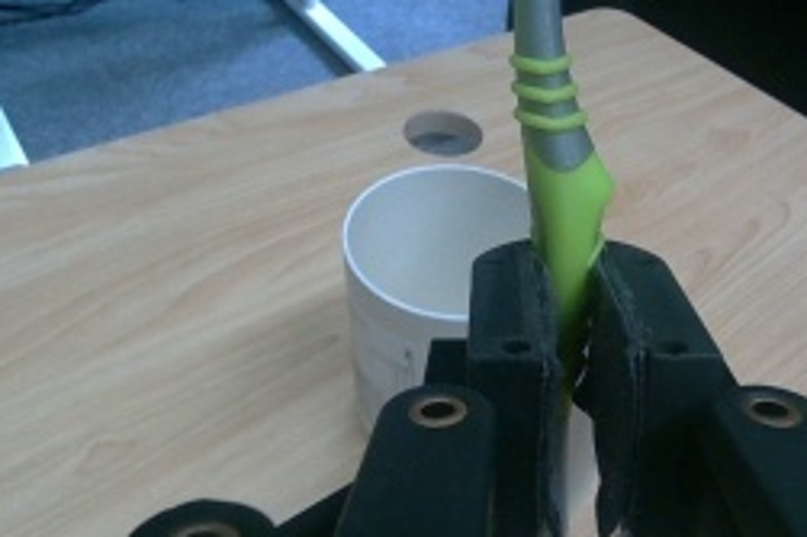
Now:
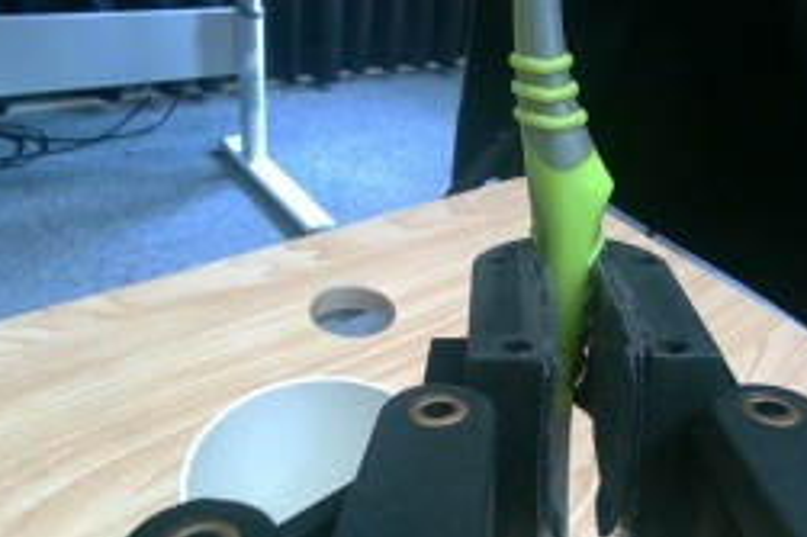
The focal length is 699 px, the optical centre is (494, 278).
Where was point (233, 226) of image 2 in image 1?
[292, 74]
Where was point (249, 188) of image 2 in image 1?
[305, 34]
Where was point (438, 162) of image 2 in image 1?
[494, 8]
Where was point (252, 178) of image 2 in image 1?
[308, 24]
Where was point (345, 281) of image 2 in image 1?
[434, 106]
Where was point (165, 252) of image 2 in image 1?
[229, 99]
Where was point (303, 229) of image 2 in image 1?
[361, 77]
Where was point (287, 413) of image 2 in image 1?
[417, 198]
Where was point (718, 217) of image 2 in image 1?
[788, 63]
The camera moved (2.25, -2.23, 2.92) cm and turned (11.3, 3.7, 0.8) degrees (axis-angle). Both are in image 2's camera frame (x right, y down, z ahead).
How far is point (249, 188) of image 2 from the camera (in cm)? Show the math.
In image 1: (305, 34)
Lens distortion: small
With the camera's turn undone = (305, 34) rotated by (-11.3, -3.7, -0.8) degrees = (263, 180)
Shift in x = 263 - 249 = 14 px
Pixels from centre = 263 - 494 = -231 px
Depth = (focal length * move right - pixels from centre * move ahead) / shift = (699 * 2.25 - (-231) * 2.92) / 14 = (1572.75 - (-674.52)) / 14 = 2247.27 / 14 = 160.5 cm
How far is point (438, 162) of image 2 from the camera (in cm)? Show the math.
In image 1: (494, 8)
Lens distortion: small
With the camera's turn undone = (494, 8) rotated by (-11.3, -3.7, -0.8) degrees = (447, 157)
Shift in x = 447 - 438 = 9 px, too small to triangulate
Estimated depth: about 190.4 cm
